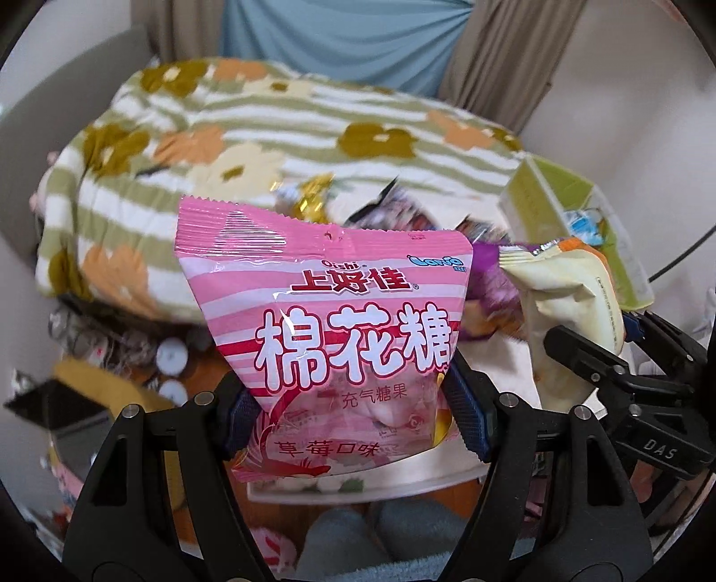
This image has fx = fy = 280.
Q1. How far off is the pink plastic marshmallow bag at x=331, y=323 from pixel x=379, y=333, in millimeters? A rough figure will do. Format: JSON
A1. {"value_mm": 13}

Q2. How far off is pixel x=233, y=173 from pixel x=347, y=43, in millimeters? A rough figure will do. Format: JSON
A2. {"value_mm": 1076}

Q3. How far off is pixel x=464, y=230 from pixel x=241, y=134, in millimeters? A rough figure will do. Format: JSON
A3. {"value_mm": 731}

